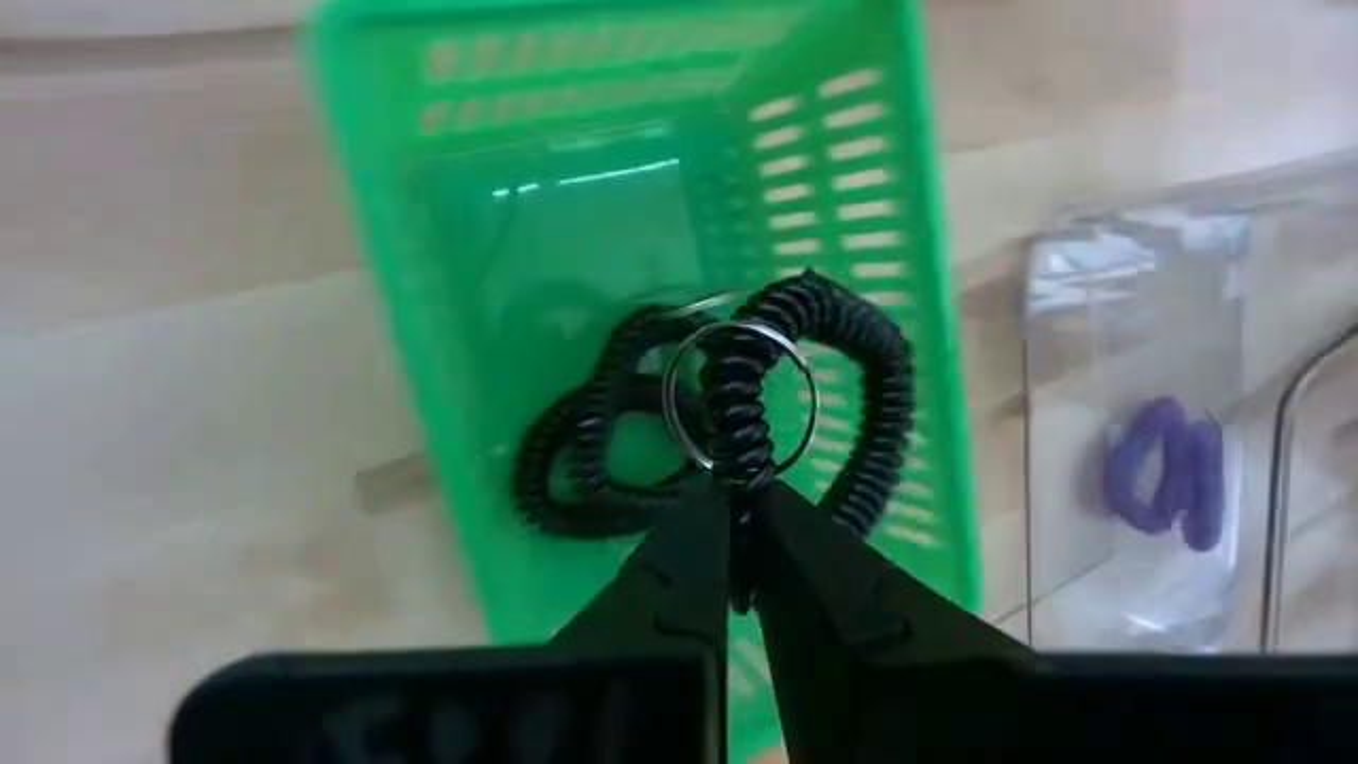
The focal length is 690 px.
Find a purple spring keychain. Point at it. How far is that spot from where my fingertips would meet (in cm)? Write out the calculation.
Where the fingertips would meet: at (748, 508), depth ≈ 11.0 cm
Purple spring keychain: at (1191, 491), depth ≈ 28.8 cm
Forward = object depth - fingertip depth = 28.8 - 11.0 = 17.8 cm
Right of the fingertips ≈ 20.4 cm
Down from the fingertips ≈ 2.5 cm
Straight-line distance = sqrt(forward^2 + right^2 + down^2) = sqrt(17.8^2 + 20.4^2 + 2.5^2) = 27.2 cm
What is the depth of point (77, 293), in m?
0.150
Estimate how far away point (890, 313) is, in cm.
16.9
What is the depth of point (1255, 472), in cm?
34.6
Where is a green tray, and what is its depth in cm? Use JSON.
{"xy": [616, 155], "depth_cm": 18.9}
